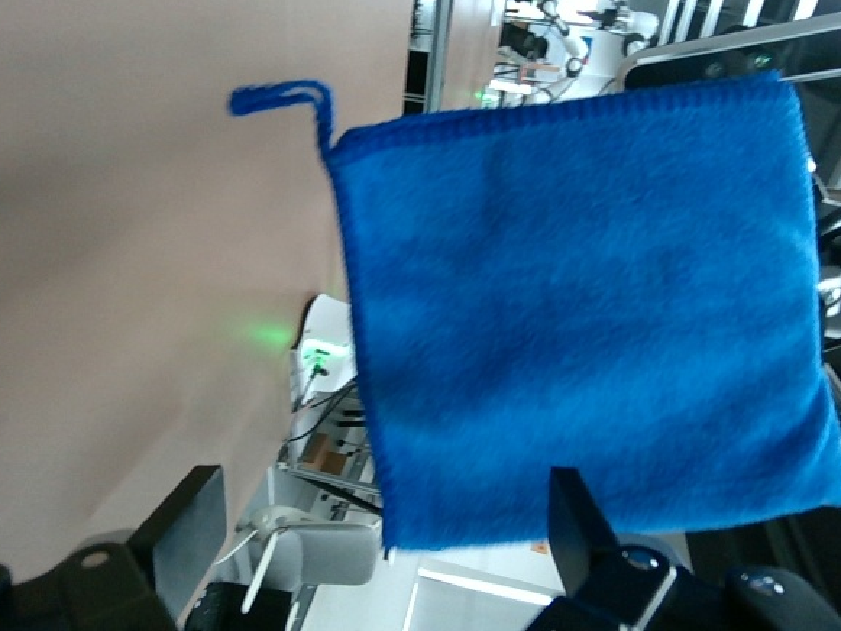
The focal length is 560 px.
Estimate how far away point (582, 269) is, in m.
0.17
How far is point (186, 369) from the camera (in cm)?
68.2
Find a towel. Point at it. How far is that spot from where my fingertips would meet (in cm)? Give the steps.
Where the fingertips would meet: at (387, 502), depth: about 16.4 cm
Towel: at (584, 275), depth: about 16.5 cm
Ahead = object depth - fingertip depth = 16.5 - 16.4 = 0.1 cm
Right of the fingertips: about 5.8 cm
Down from the fingertips: about -6.6 cm
Straight-line distance = sqrt(ahead^2 + right^2 + down^2) = sqrt(0.1^2 + 5.8^2 + (-6.6)^2) = 8.8 cm
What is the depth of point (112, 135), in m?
0.49
